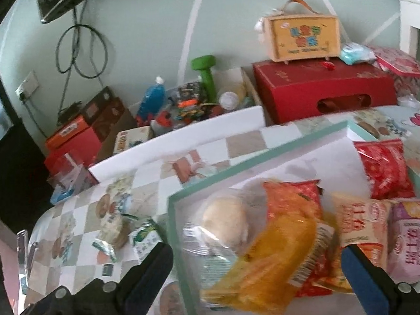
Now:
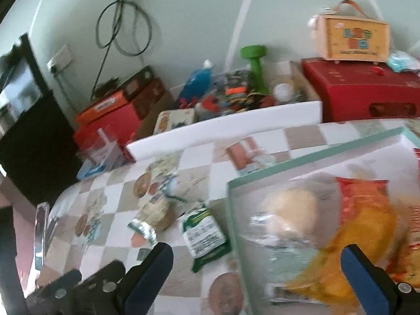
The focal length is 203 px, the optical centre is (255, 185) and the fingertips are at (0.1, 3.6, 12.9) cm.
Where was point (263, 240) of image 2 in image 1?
[195, 249]
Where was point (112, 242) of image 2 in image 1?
[82, 261]
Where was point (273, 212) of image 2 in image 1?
[199, 223]
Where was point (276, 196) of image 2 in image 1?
[207, 207]
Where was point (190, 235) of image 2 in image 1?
[138, 249]
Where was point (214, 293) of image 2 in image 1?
[163, 301]
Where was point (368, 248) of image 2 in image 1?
[284, 255]
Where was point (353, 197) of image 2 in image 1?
[278, 202]
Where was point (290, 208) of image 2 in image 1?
[217, 218]
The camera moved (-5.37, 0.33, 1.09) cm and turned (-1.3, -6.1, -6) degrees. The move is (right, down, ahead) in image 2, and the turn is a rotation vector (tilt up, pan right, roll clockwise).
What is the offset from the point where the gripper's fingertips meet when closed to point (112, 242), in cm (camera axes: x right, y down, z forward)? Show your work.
In image 1: (82, 261)
Lens distortion: too large to triangulate
Depth ≈ 25.5 cm
Right of the camera ≈ -22.7 cm
Down from the camera ≈ 9.2 cm
Offset = (right, down, depth) − fingertips = (-22.7, 9.2, 25.5) − (0.1, 3.6, 12.9) = (-22.8, 5.6, 12.6) cm
Would the fingertips close on that exact spot? no
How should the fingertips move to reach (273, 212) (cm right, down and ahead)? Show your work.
In image 1: (199, 223)
Lens distortion: small
Corrected for the turn = (199, 223) rotated by (1.3, 6.1, 6) degrees = (219, 213)
Parallax in x = 219 − 273 = -54 px
Pixels from centre = 219 − 255 = -36 px
Depth = (focal length × move right − pixels from centre × move ahead) ÷ parallax = (203 × (-5.37) − (-36) × 1.09) ÷ (-54) = (-1090.11 − (-39.24)) ÷ (-54) = -1050.87 ÷ (-54) = 19.5 cm
Right of the camera = (x − centre x) × depth ÷ focal length = (273 − 255) × 19.5 ÷ 203 = 1.7 cm
Down from the camera = (y − centre y) × depth ÷ focal length = (212 − 185) × 19.5 ÷ 203 = 2.6 cm
Offset = (right, down, depth) − fingertips = (1.7, 2.6, 19.5) − (0.1, 3.6, 12.9) = (1.6, -1.0, 6.6) cm
Would the fingertips close on that exact spot? no
